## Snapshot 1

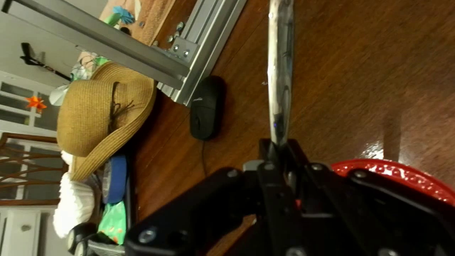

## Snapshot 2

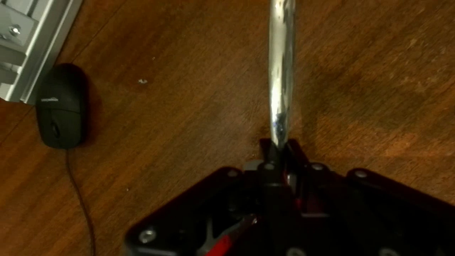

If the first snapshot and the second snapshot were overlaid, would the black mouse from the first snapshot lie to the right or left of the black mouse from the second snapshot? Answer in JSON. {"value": "right"}
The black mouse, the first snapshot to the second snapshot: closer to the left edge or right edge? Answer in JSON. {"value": "left edge"}
